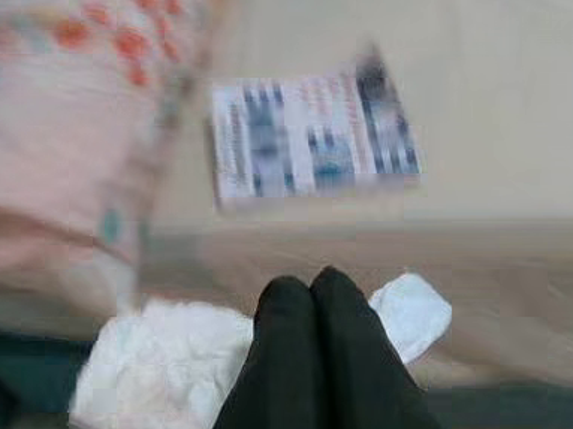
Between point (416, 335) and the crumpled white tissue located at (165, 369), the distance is 5.2 cm.
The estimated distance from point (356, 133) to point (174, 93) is 19.7 cm.
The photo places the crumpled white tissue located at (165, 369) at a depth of 12.6 cm.
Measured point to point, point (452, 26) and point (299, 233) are 37.2 cm apart.
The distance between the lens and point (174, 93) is 64.0 cm.
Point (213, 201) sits 60.6 cm from the camera.
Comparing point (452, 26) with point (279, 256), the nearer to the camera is point (279, 256).
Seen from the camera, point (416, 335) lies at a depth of 12.4 cm.
